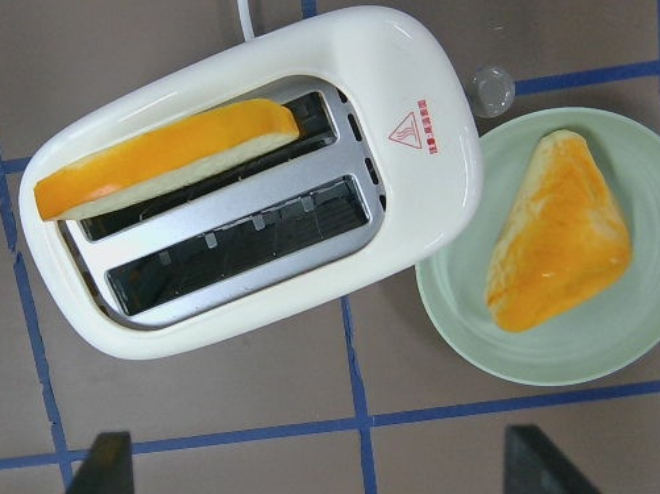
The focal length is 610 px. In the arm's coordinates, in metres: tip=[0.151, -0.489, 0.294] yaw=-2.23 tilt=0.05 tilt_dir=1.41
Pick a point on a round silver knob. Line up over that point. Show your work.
Round silver knob: pixel (492, 90)
Spot straight below the gripper: (306, 300)
Error right in the image ≈ 0.092 m
Error up in the image ≈ 0.099 m
Image right, in the arm's axes = (cos(yaw), sin(yaw)) = (cos(-2.23), sin(-2.23)) = (-0.612, -0.790)
Image up, in the arm's axes = (-sin(yaw), cos(yaw)) = (0.790, -0.612)
Move = error right × image right + error up × image up = 0.092 × (-0.612, -0.790) + 0.099 × (0.790, -0.612) = (0.022, -0.133) m
Goal = tip + move = (0.151, -0.489) + (0.022, -0.133) = (0.173, -0.622) m
Length of the move = √(0.022² + (-0.133)²) = 0.135 m
Lined up already (within 0.02 m)? 0.135 ≥ 0.02, so no
